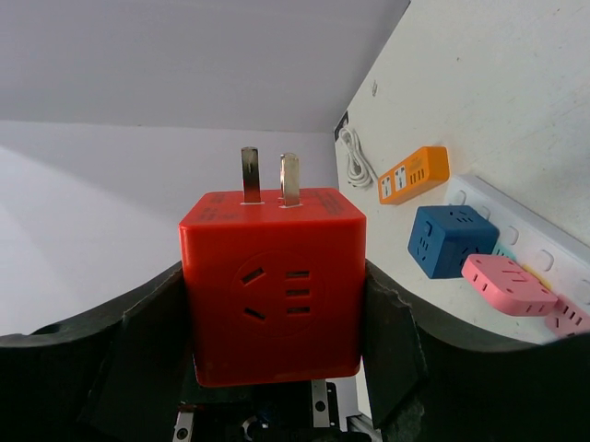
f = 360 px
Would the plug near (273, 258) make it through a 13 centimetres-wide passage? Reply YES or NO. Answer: YES
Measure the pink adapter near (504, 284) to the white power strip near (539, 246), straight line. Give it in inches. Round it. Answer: I get 2 inches.
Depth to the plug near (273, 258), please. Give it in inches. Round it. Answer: Close to 4 inches.
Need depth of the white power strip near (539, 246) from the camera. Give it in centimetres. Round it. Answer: That's 31 centimetres.
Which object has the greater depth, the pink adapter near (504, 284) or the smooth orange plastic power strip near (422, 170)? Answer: That's the smooth orange plastic power strip.
